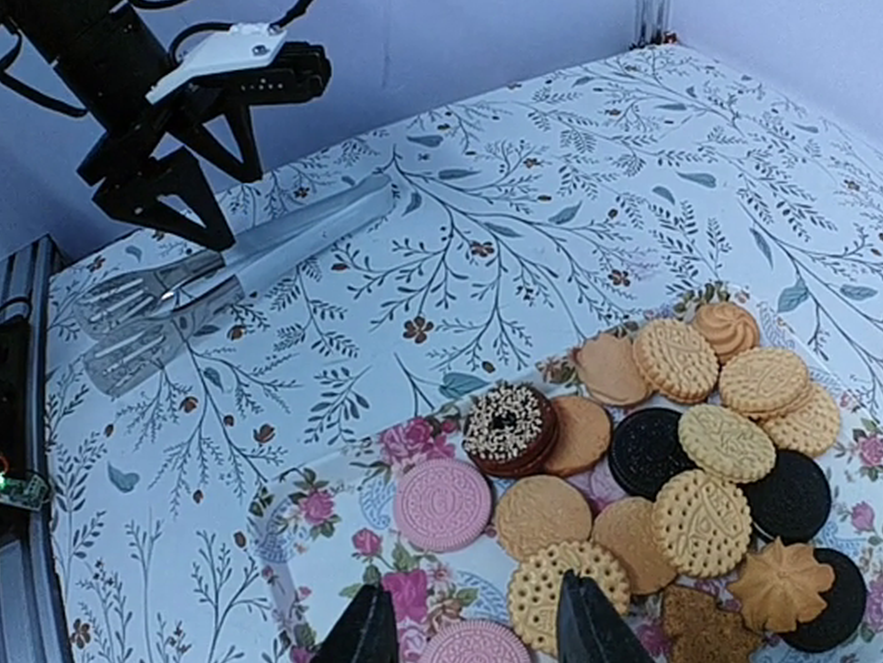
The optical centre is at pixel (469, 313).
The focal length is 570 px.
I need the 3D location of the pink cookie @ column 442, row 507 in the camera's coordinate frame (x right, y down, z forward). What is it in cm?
(-1.1, 8.6, 24.1)
